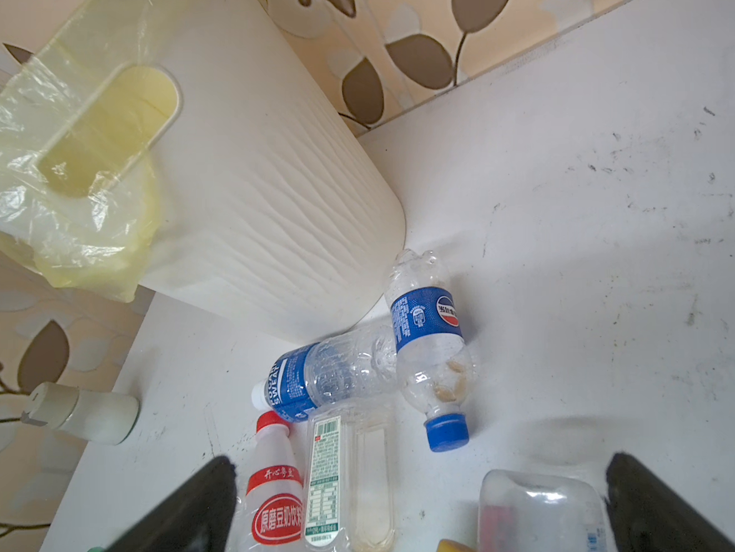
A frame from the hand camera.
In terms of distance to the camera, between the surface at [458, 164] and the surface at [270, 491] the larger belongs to the surface at [458, 164].
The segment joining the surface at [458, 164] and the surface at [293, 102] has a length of 213 mm.
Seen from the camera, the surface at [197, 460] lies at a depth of 482 mm.
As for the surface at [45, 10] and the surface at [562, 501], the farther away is the surface at [45, 10].
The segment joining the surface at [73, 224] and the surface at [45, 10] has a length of 511 mm.
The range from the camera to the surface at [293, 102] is 300 mm.
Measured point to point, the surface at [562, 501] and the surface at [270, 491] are 234 mm apart.
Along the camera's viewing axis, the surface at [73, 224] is 243 mm out.
